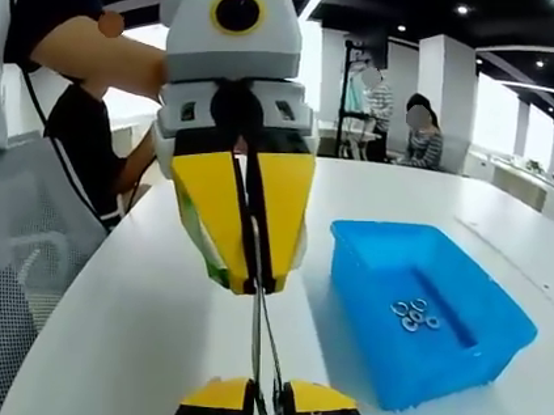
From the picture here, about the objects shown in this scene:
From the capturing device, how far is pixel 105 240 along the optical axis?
12.02 inches

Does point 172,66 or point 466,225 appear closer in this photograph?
point 172,66

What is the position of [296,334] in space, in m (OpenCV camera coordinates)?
(0.015, 0.091, 0.185)

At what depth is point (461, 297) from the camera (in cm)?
19.8

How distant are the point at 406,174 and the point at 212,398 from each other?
80.9cm

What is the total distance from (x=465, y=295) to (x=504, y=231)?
37.5 cm

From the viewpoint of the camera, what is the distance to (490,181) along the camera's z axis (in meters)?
2.358

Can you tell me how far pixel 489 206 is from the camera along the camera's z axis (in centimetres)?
58.0

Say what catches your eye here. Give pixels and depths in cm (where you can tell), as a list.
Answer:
- washers (415, 317): 19.8 cm
- blue container (421, 381): 10.3 cm
- tweezers (258, 309)

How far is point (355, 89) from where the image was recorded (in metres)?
1.882

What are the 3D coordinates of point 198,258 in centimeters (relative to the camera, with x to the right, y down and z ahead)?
(-8.2, 5.2, 27.6)

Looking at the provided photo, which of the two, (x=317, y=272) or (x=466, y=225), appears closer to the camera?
(x=317, y=272)

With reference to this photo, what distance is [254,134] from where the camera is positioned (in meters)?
0.111

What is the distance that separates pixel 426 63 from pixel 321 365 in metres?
4.797

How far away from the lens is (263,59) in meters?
0.143

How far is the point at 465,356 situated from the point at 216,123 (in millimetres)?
163

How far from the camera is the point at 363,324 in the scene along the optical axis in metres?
0.171

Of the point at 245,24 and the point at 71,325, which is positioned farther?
the point at 71,325
